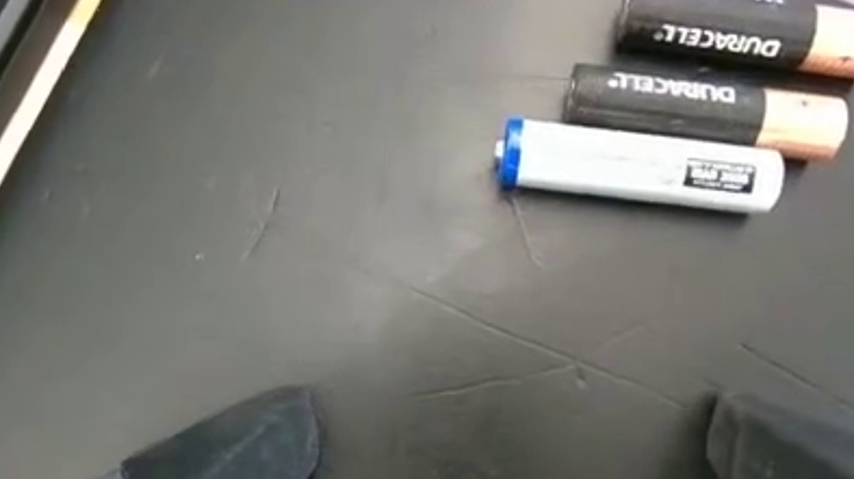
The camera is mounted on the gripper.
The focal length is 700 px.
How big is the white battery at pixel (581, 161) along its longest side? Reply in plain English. 4.2 centimetres, roughly.
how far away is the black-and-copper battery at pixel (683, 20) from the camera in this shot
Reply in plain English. I'd say 10.8 centimetres.
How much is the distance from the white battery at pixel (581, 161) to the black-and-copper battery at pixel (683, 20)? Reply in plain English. roughly 2.9 centimetres
